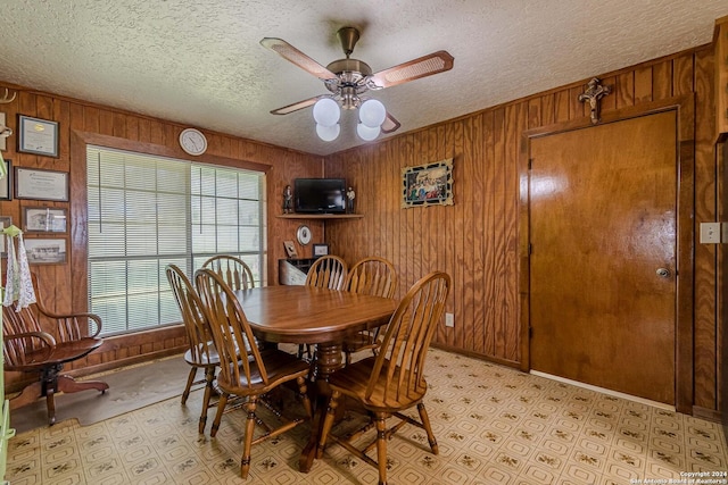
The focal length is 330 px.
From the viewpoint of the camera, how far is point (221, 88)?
2.54 metres

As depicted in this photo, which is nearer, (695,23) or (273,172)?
(695,23)

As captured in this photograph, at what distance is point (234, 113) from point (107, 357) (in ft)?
8.13

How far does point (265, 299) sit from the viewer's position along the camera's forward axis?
7.61ft

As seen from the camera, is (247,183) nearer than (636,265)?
No

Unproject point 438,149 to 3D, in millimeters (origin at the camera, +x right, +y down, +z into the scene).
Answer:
(767, -961, 3395)

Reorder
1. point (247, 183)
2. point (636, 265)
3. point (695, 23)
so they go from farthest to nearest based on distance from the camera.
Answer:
point (247, 183)
point (636, 265)
point (695, 23)

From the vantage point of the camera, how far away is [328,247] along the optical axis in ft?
15.1

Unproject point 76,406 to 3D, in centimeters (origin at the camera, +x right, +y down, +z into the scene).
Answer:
(-200, 114, 230)

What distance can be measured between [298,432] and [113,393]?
1566mm

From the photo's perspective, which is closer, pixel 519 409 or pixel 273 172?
pixel 519 409

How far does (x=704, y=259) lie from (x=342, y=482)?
252 cm

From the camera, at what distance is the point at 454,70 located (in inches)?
90.8

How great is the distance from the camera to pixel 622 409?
2.21 meters

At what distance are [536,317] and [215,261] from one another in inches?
128

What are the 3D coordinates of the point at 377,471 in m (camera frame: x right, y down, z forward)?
(0.07, 1.16, 1.66)

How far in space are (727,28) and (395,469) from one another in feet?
9.44

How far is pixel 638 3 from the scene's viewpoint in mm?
1685

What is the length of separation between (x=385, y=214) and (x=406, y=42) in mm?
2119

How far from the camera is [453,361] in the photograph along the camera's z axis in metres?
3.07

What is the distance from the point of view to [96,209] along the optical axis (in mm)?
2957

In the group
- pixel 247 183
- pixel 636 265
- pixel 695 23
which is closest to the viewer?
pixel 695 23

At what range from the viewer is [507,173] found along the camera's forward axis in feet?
9.57
